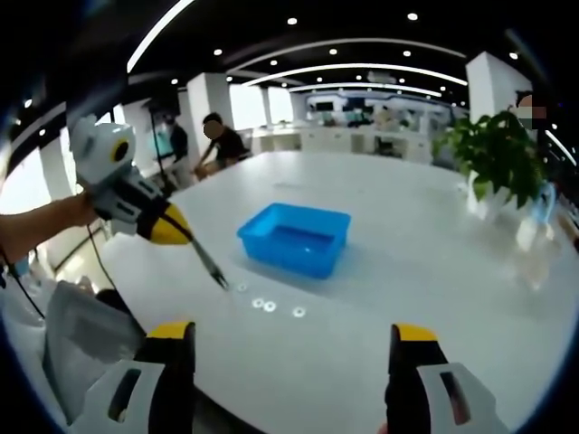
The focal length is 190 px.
(1) Depth-wise, pixel [315, 137] or pixel [367, 338]: which comes first?
Solution: Should be pixel [367, 338].
(2) Depth-wise, pixel [194, 201] or pixel [405, 313]: which comes first?
Solution: Should be pixel [405, 313].
(3) Depth-wise, pixel [185, 272] or pixel [168, 120]: which comes first?
Solution: Should be pixel [185, 272].
(4) Depth reading at pixel [252, 99] in mm?
Solution: I'd estimate 4168 millimetres.
(5) Find the real distance, not the image one, between pixel [194, 201] and pixel [315, 137]. [mm]
Solution: Somewhere around 2434 millimetres.
